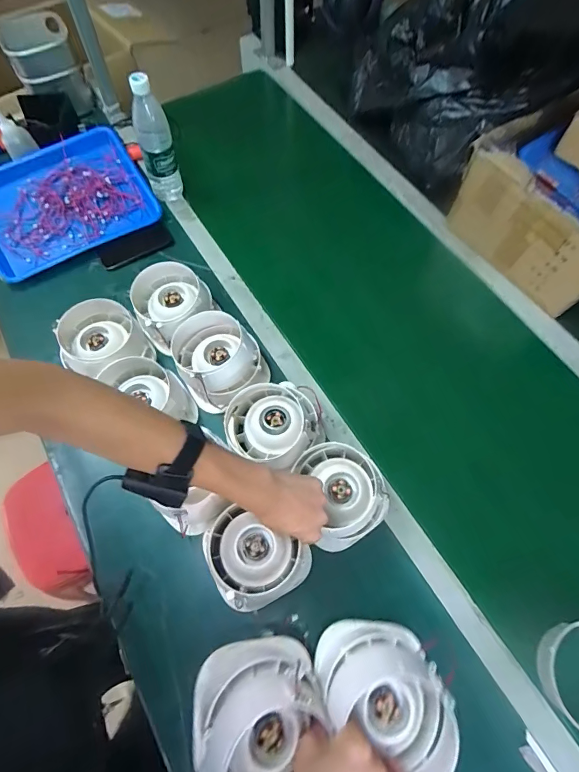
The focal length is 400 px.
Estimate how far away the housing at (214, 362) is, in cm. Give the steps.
Opposite edges: (188, 318), (238, 392)
Actual span ~ 14.8 cm
Span in pixels = sqrt((238 - 188)**2 + (392 - 318)**2) = 89 px
Depth = focal length * actual span / span in pixels = 400 * 14.8 / 89 = 66.5 cm
